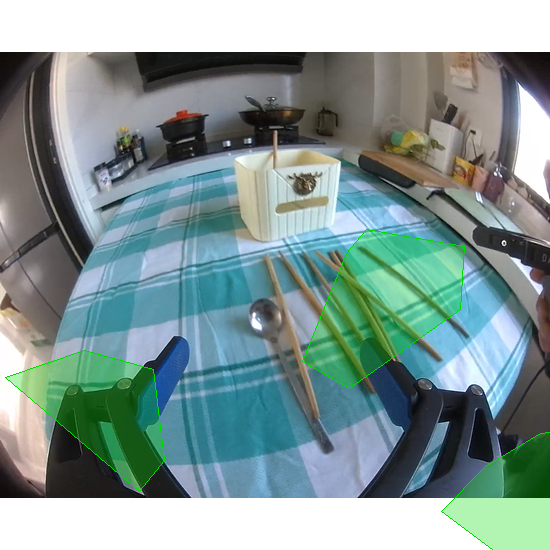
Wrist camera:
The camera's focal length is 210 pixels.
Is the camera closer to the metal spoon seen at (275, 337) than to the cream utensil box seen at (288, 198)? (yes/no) Yes.
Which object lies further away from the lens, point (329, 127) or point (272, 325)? I'd go with point (329, 127).
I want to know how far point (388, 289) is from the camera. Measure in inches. I'd say 10.6 inches.
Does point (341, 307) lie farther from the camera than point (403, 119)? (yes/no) No.
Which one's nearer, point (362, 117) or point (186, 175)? Point (186, 175) is nearer the lens.
